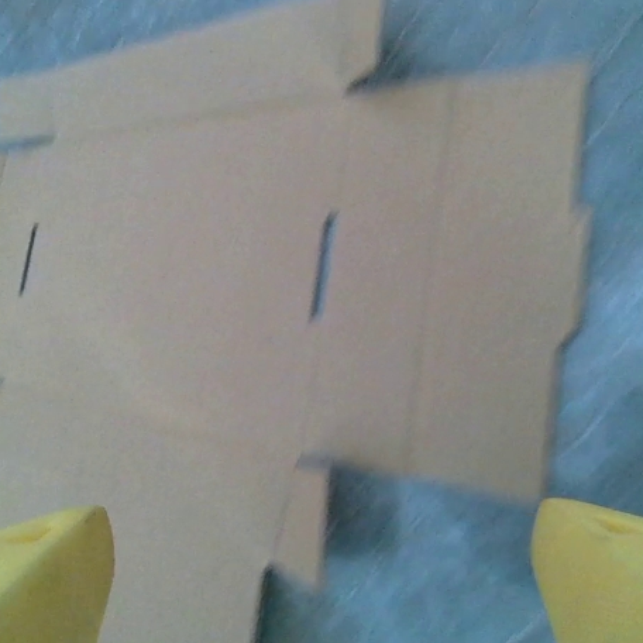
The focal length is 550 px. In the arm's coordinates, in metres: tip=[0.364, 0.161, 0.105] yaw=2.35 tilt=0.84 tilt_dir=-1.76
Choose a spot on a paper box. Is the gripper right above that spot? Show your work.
Paper box: pixel (227, 270)
Going straight down, the gripper lands at: (478, 486)
Offset right in the image ≈ -0.100 m
Offset up in the image ≈ 0.084 m
Image right, in the arm's axes = (cos(yaw), sin(yaw)) = (cos(2.35), sin(2.35)) = (-0.703, 0.711)
Image up, in the arm's axes = (-sin(yaw), cos(yaw)) = (-0.711, -0.703)
Move = offset right × image right + offset up × image up = -0.100 × (-0.703, 0.711) + 0.084 × (-0.711, -0.703) = (0.011, -0.130) m
Goal = tip + move = (0.364, 0.161) + (0.011, -0.130) = (0.375, 0.031) m
Length of the move = √(0.011² + (-0.130)²) = 0.130 m
Lined up (within 0.02 m)? 0.130 ≥ 0.02, so no
